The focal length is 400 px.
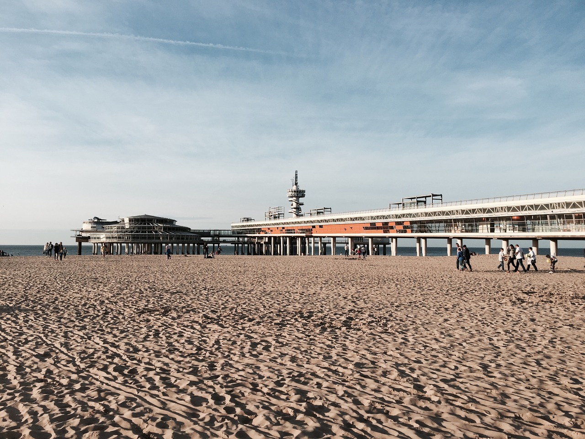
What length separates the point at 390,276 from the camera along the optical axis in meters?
21.1

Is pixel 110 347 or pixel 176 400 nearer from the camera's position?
pixel 176 400

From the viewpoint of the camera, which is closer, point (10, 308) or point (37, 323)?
point (37, 323)

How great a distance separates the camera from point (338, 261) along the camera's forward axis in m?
37.4

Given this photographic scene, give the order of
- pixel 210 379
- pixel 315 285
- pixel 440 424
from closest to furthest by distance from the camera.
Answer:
pixel 440 424, pixel 210 379, pixel 315 285

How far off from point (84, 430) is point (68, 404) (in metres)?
0.83

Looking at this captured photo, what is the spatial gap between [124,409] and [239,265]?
2505 cm

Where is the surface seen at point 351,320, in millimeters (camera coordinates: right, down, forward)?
(1464, 2493, 9867)

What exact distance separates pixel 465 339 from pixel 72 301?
11109mm

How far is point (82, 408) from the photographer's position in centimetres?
483

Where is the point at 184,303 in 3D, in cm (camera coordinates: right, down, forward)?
(-330, 256, 1216)

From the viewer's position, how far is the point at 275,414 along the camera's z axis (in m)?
4.74

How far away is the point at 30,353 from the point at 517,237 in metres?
49.9

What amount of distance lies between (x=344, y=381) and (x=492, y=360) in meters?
2.76

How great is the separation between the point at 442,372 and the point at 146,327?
6.32m

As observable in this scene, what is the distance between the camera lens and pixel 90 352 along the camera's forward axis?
7.07m

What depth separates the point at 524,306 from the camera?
11.8 meters

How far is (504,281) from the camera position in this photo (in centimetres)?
1853

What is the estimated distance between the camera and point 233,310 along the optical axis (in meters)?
11.0

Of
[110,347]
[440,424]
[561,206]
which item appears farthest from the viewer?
[561,206]

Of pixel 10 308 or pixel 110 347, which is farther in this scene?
pixel 10 308

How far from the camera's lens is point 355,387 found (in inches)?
219

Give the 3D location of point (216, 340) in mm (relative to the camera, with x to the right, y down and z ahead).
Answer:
(-1506, 2416, 7941)
